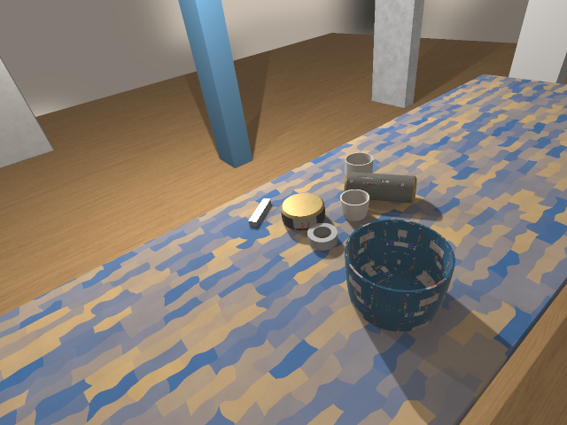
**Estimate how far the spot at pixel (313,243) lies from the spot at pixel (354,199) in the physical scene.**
6 inches

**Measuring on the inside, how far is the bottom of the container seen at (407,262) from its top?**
3 inches

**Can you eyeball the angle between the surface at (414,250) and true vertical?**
4°

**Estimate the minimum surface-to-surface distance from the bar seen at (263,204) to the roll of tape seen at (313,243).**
4 inches

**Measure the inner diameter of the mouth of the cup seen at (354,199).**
2 inches

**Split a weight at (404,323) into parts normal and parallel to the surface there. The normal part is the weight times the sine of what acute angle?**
6°

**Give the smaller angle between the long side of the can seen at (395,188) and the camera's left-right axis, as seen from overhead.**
19°

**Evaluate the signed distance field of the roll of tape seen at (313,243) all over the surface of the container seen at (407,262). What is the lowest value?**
3 inches

